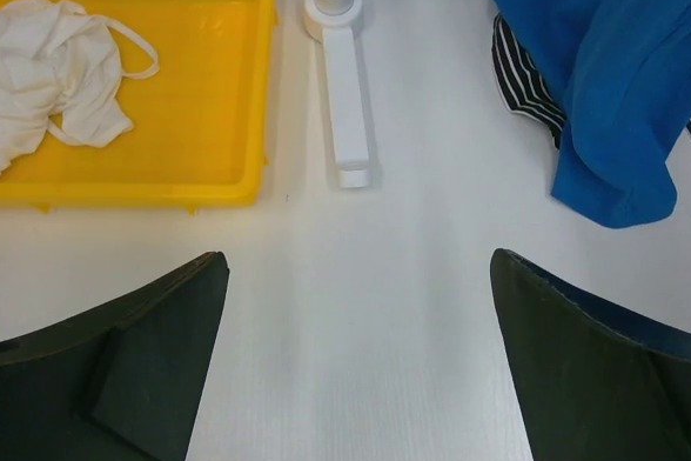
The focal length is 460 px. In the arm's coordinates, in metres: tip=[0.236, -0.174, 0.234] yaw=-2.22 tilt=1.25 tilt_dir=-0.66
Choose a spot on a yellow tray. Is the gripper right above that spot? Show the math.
Yellow tray: pixel (200, 0)
Where the gripper would land: (353, 335)
Error right in the picture ≈ -0.154 m
Error up in the picture ≈ 0.321 m
Picture right, in the arm's axes = (cos(yaw), sin(yaw)) = (cos(-2.22), sin(-2.22)) = (-0.605, -0.797)
Picture up, in the arm's axes = (-sin(yaw), cos(yaw)) = (0.797, -0.605)
Move = error right * picture right + error up * picture up = -0.154 * (-0.605, -0.797) + 0.321 * (0.797, -0.605) = (0.349, -0.071) m
New position = tip + move = (0.236, -0.174) + (0.349, -0.071) = (0.585, -0.245) m
Length of the move = sqrt(0.349^2 + (-0.071)^2) = 0.356 m
Lined up (within 0.02 m)? 0.356 >= 0.02, so no
